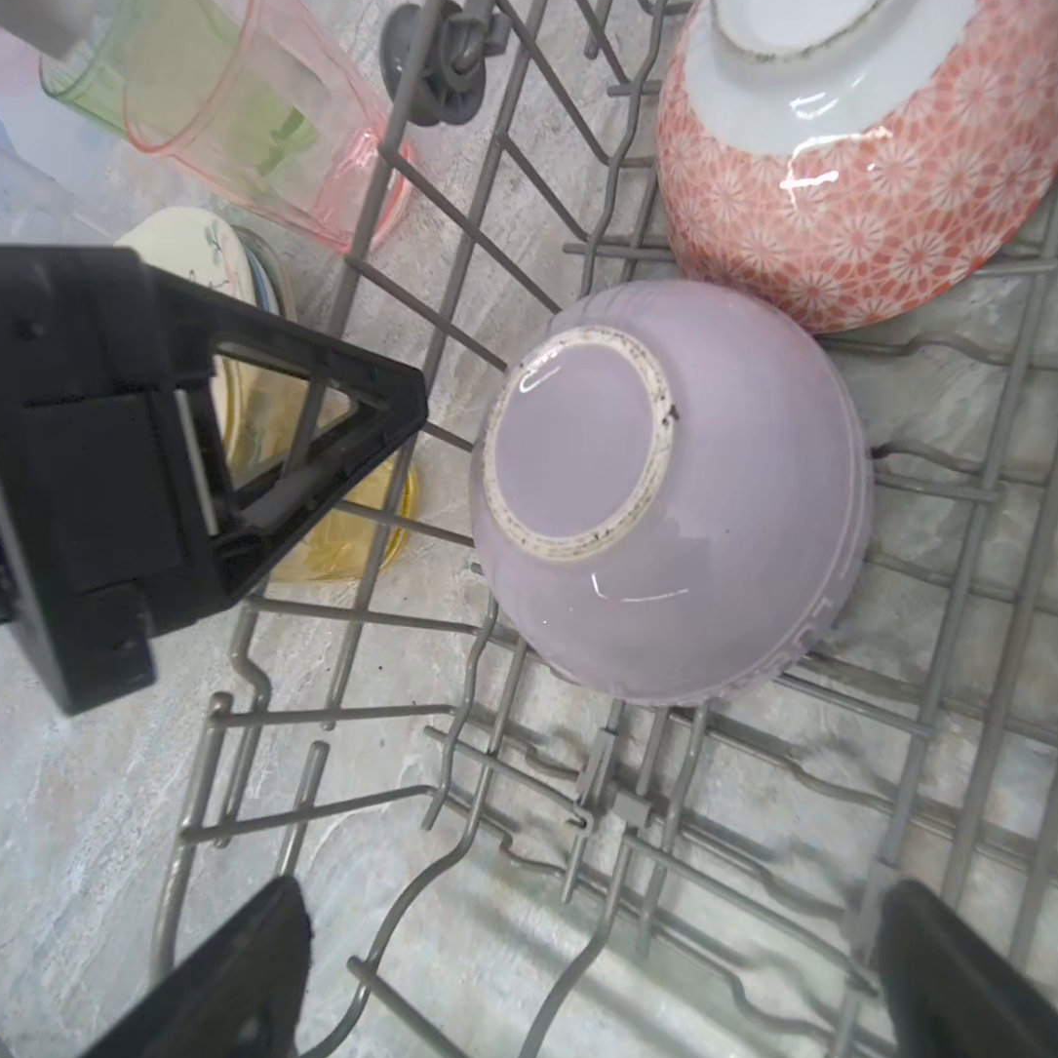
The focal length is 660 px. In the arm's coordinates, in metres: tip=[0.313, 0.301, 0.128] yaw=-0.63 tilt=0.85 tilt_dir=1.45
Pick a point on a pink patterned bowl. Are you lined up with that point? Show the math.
Pink patterned bowl: pixel (868, 116)
Where the gripper would land if it went straight down: (773, 815)
Gap right in the picture ≈ 0.047 m
Gap up in the picture ≈ 0.154 m
Picture right, in the arm's axes = (cos(yaw), sin(yaw)) = (cos(-0.63), sin(-0.63)) = (0.808, -0.589)
Picture up, in the arm's axes = (-sin(yaw), cos(yaw)) = (0.589, 0.808)
Move = gap right · picture right + gap up · picture up = 0.047 · (0.808, -0.589) + 0.154 · (0.589, 0.808) = (0.129, 0.097) m
New position = tip + move = (0.313, 0.301) + (0.129, 0.097) = (0.442, 0.398) m
Distance to move = √(0.129² + 0.097²) = 0.161 m
Lined up (within 0.02 m)? 0.161 ≥ 0.02, so no
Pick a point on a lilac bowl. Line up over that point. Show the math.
Lilac bowl: pixel (673, 461)
Where the gripper would land if it went straight down: (773, 815)
Gap right in the picture ≈ 0.003 m
Gap up in the picture ≈ 0.076 m
Picture right, in the arm's axes = (cos(yaw), sin(yaw)) = (cos(-0.63), sin(-0.63)) = (0.808, -0.589)
Picture up, in the arm's axes = (-sin(yaw), cos(yaw)) = (0.589, 0.808)
Move = gap right · picture right + gap up · picture up = 0.003 · (0.808, -0.589) + 0.076 · (0.589, 0.808) = (0.047, 0.060) m
New position = tip + move = (0.313, 0.301) + (0.047, 0.060) = (0.360, 0.361) m
Distance to move = √(0.047² + 0.060²) = 0.076 m
Lined up already (within 0.02 m)? 0.076 ≥ 0.02, so no
